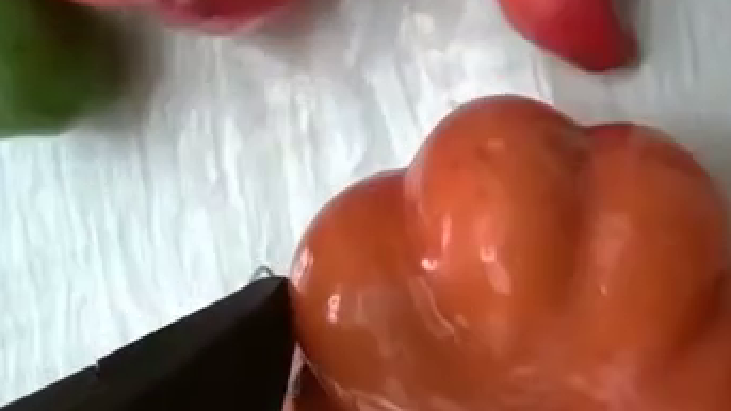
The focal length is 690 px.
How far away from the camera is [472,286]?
0.278 feet

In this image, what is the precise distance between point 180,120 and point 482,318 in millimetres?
132

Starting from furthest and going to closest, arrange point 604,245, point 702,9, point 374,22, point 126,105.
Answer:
point 126,105 → point 374,22 → point 702,9 → point 604,245

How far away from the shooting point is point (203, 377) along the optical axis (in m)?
0.083

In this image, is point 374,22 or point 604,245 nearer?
point 604,245

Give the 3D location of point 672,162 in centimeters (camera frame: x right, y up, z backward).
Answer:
(4.0, 0.6, -8.6)

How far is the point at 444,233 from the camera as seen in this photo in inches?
3.44

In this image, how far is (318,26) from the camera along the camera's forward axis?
175 millimetres

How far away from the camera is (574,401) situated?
8.7 cm

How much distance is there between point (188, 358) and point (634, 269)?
0.173ft

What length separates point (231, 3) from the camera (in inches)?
5.78

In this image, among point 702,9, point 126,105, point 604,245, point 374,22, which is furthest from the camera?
point 126,105

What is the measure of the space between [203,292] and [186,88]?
0.179 ft

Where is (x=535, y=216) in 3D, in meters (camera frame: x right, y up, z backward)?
(0.021, -0.001, -0.083)

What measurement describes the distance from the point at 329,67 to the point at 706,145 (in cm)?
9.1

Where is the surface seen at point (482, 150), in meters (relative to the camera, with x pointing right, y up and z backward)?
(0.015, 0.007, -0.088)

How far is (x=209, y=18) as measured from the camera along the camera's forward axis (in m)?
0.148

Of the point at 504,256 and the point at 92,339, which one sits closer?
the point at 504,256

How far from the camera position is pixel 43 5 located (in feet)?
0.568

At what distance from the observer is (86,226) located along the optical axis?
0.210m

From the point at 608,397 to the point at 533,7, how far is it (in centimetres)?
8.0

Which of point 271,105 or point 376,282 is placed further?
point 271,105
